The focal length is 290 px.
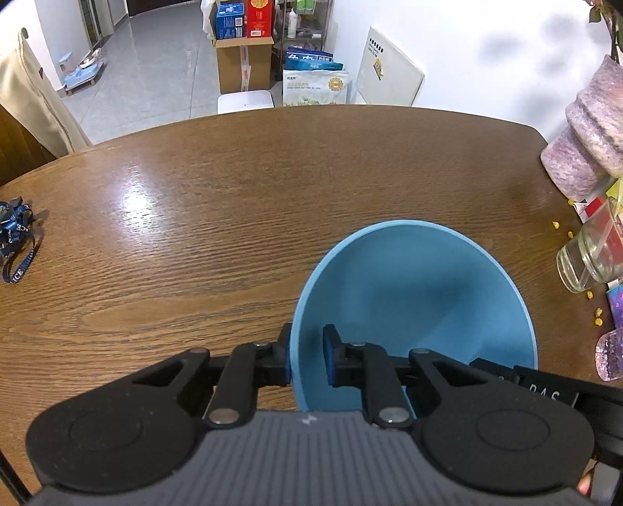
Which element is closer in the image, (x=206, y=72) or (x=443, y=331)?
(x=443, y=331)

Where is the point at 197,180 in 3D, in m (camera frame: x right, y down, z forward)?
(-0.107, -0.074, 0.249)

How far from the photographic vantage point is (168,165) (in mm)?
253

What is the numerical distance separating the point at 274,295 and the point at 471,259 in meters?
0.139

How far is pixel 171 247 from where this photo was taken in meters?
0.217

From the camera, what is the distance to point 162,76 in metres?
1.591

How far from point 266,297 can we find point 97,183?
0.223 m

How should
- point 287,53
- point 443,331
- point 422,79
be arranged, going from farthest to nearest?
point 287,53
point 422,79
point 443,331

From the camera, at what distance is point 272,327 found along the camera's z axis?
201mm

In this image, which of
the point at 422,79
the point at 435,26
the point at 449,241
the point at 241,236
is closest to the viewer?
the point at 449,241

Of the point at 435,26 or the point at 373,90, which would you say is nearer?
the point at 435,26

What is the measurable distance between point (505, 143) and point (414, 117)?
0.168 m

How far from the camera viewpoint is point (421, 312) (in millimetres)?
189

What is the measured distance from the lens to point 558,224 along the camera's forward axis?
11.39 inches

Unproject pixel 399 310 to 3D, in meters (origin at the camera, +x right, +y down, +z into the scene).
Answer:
(0.059, 0.035, 0.189)

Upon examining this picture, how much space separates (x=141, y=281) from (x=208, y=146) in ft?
0.499

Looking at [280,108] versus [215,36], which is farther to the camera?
[215,36]

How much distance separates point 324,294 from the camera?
0.505ft

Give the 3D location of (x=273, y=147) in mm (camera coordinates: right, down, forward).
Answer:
(-39, -113, 276)

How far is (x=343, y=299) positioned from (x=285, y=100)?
1349 millimetres

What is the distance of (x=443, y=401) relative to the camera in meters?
0.061

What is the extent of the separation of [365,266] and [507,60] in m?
0.660

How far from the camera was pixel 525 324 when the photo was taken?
0.461ft
